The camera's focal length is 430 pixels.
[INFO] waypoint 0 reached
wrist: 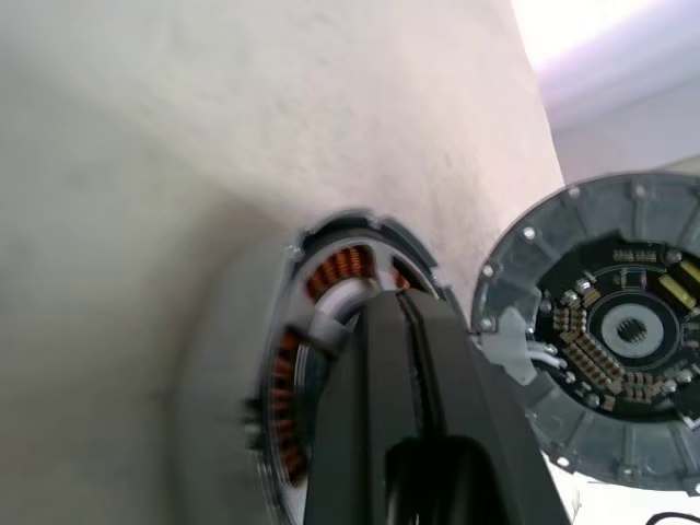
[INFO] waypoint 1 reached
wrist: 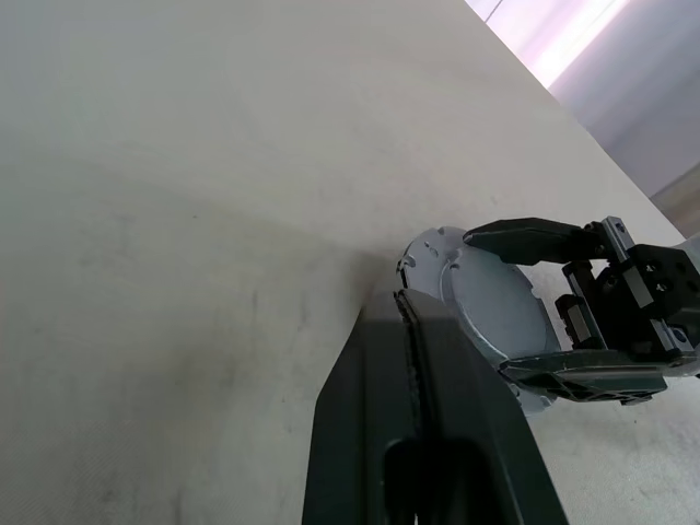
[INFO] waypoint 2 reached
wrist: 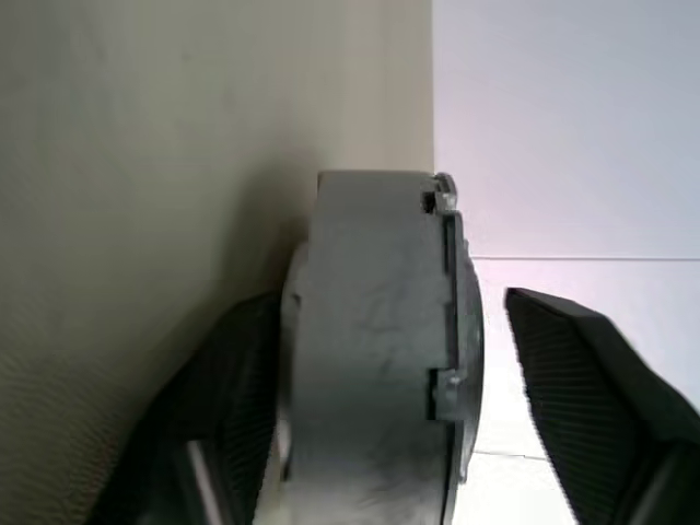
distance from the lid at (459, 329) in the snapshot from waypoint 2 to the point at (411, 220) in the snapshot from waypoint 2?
Best guess: 25 mm.
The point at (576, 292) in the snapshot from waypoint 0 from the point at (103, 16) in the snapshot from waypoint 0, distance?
Straight line: 155 mm.
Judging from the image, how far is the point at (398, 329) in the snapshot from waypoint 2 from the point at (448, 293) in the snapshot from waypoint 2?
The distance is about 12 mm.
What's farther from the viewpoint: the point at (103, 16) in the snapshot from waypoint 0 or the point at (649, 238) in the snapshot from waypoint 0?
The point at (649, 238) in the snapshot from waypoint 0 is the farther one.
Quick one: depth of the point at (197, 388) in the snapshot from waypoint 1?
Roughly 147 mm.
